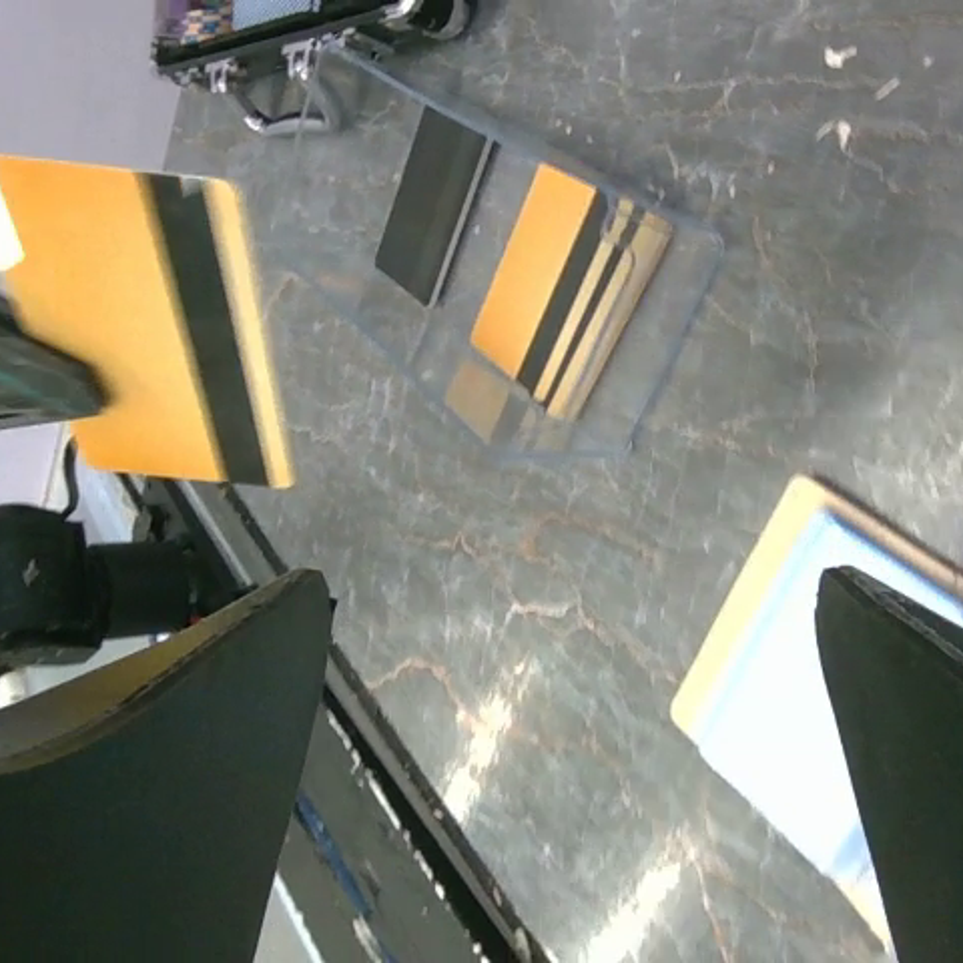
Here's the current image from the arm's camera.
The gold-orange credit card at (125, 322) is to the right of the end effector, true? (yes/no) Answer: No.
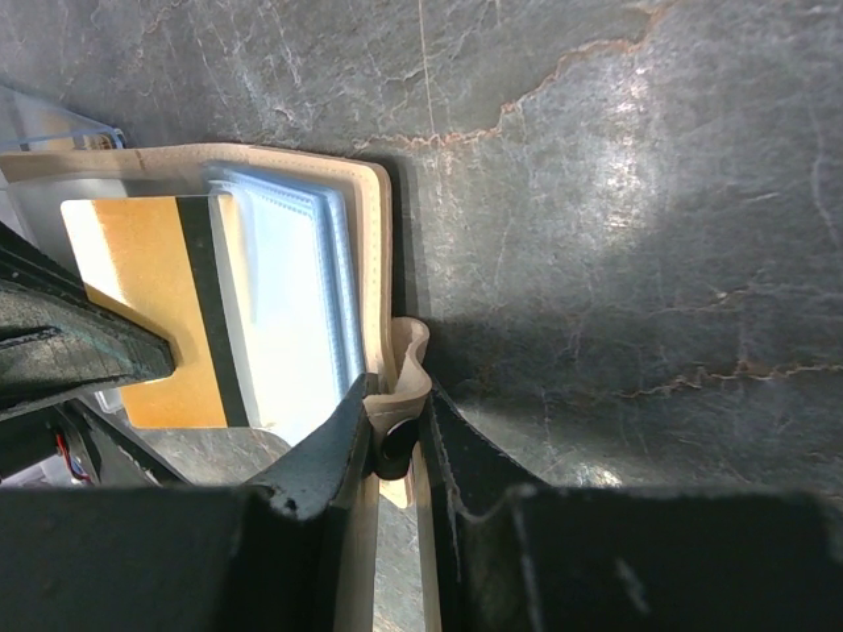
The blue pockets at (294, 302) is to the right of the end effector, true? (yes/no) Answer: No.
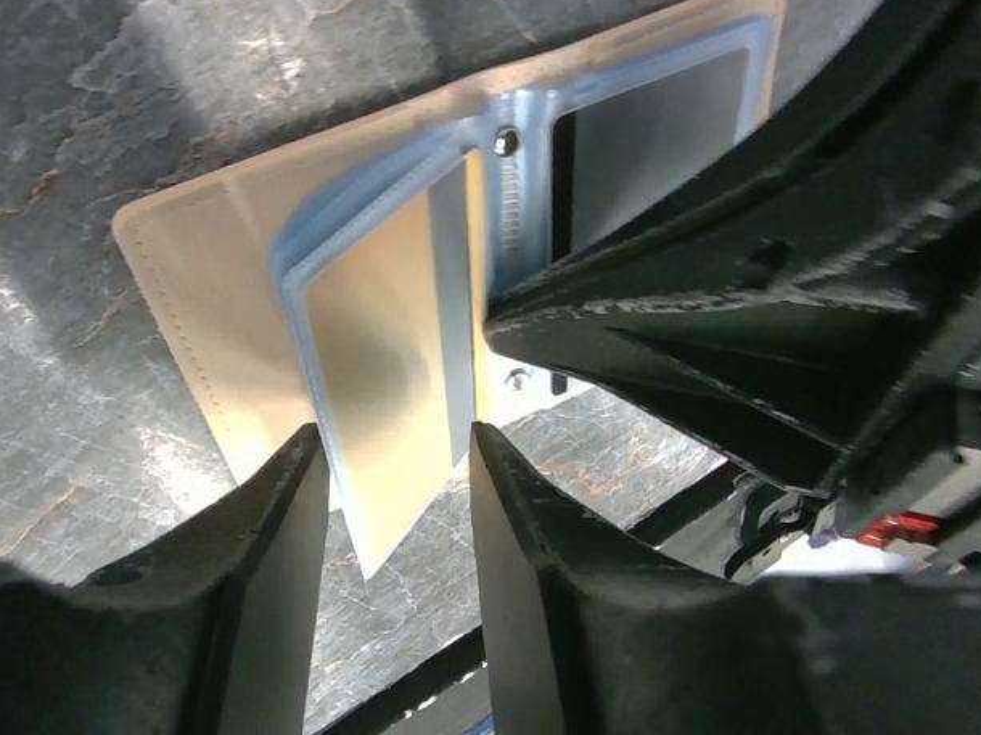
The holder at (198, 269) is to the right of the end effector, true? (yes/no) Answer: No.
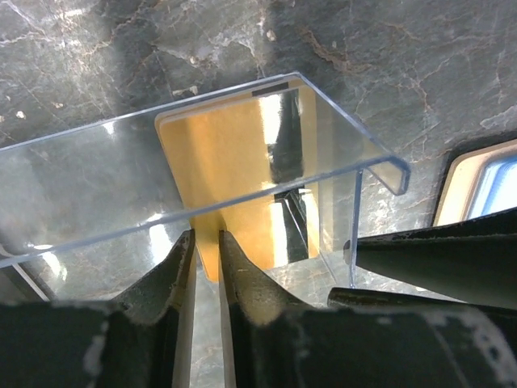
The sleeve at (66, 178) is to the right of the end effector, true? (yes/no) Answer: No.
